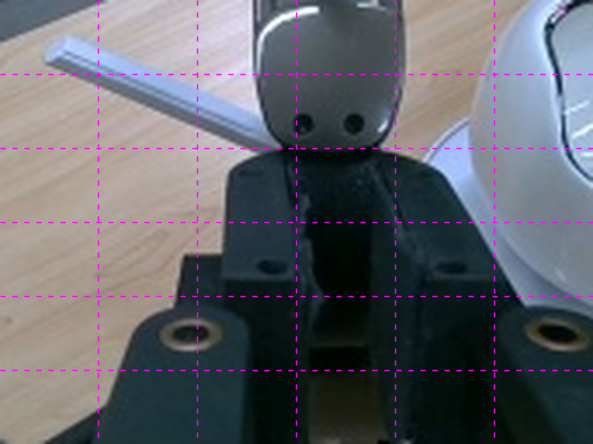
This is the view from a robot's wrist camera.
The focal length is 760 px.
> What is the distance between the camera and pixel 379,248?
9.7 centimetres.
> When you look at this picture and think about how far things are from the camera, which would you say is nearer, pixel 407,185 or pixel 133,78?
Pixel 407,185.
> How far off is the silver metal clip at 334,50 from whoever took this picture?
10.1 centimetres.
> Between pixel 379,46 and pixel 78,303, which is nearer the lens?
Pixel 379,46.
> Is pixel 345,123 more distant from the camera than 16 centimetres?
No.
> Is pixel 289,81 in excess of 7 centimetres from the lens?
Yes.
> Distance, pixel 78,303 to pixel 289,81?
22.5 centimetres.
